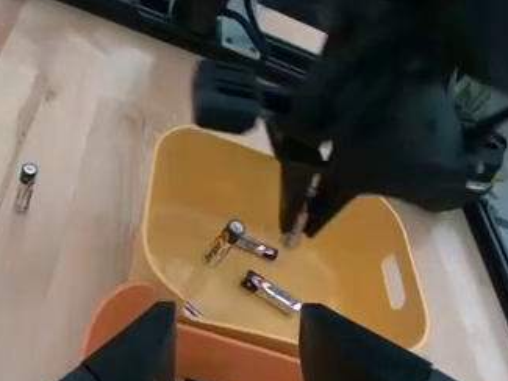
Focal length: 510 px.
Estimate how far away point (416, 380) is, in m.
0.07
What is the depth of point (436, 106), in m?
0.22
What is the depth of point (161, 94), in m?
0.50
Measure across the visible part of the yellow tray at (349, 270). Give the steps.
Physical size ≈ 21.0 cm
Opposite edges: (145, 209), (422, 302)
Apparent size = √((422 − 145)² + (302 − 209)²) = 292 px
